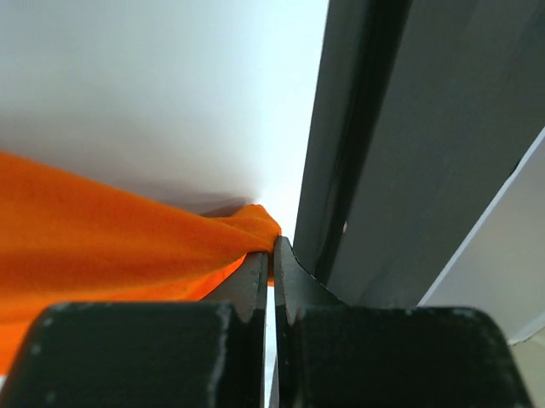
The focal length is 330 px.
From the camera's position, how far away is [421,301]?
359 millimetres

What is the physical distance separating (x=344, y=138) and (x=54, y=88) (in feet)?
0.410

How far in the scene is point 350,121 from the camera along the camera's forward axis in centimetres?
16.4

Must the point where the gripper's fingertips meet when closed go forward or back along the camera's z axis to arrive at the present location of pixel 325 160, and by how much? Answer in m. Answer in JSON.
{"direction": "forward", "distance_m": 0.028}

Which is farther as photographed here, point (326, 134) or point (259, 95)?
point (326, 134)

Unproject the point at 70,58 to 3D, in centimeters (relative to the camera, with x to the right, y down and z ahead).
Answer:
(-6.5, -4.5, 10.5)

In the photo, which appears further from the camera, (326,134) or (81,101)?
(326,134)

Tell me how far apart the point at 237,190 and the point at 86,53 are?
85mm

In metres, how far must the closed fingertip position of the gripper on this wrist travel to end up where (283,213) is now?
0.041

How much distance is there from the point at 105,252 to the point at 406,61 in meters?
0.150

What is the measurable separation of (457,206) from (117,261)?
22.6 centimetres

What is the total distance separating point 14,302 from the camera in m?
0.129

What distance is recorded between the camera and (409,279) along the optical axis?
30.6cm

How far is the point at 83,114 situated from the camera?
11.8cm

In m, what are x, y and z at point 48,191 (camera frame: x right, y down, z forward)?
(-0.084, -0.003, 0.123)

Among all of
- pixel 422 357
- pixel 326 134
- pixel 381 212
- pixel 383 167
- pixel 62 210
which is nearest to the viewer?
pixel 422 357

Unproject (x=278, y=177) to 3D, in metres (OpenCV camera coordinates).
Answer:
(0.002, -0.012, 0.168)

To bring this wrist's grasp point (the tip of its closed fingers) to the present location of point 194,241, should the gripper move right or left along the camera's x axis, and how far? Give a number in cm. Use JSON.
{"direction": "left", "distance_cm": 3.2}

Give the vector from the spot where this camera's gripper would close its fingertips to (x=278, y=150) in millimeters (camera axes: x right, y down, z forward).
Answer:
(3, -41, 7)

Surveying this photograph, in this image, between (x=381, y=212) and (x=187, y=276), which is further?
(x=381, y=212)

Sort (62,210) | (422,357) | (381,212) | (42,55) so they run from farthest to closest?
(381,212)
(62,210)
(42,55)
(422,357)

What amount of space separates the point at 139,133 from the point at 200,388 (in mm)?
119

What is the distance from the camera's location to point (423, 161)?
0.192 meters

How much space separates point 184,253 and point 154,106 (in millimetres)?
61

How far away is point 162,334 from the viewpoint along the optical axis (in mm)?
33

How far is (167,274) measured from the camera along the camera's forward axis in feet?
0.464

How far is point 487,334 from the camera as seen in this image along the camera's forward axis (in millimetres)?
32
